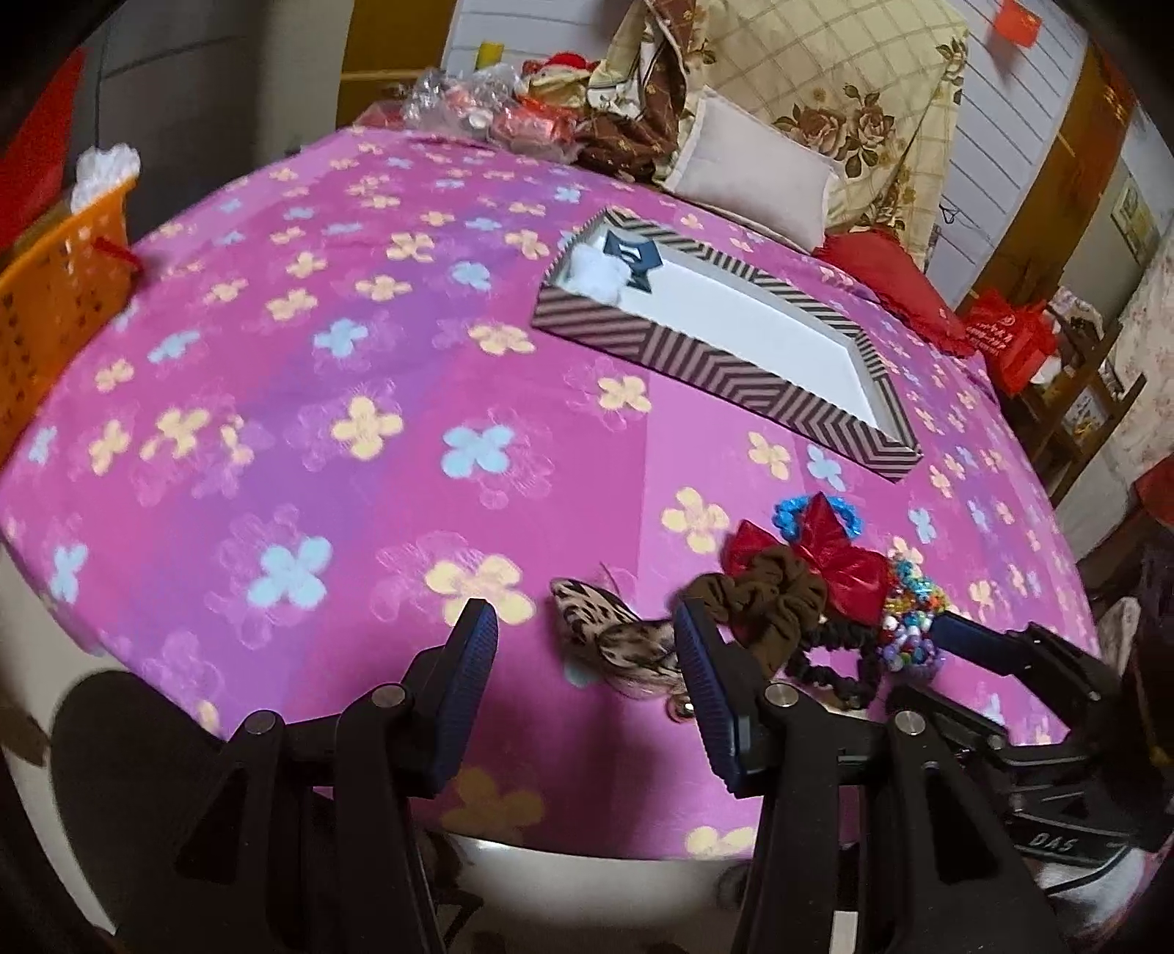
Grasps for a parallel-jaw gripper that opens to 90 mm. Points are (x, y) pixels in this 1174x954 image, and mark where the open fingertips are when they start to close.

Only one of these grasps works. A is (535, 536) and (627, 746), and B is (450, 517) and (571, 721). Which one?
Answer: A

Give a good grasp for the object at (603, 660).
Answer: [[563, 548], [632, 725]]

